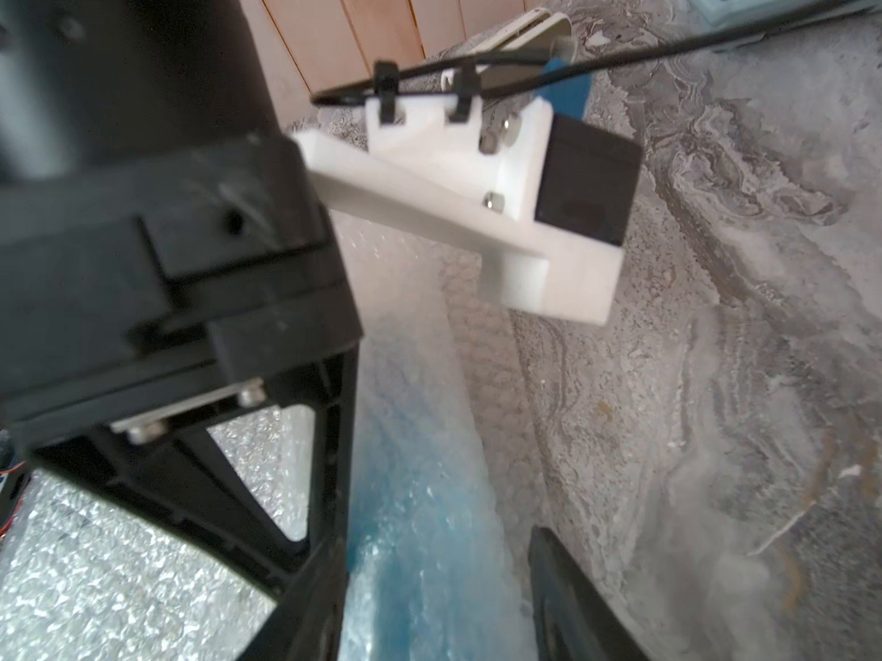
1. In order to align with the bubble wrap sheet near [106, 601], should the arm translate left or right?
Left
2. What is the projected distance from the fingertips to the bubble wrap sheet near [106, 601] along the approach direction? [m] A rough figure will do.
Approx. 0.05 metres
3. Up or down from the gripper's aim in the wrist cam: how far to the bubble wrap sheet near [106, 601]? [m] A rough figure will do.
Down by 0.11 metres
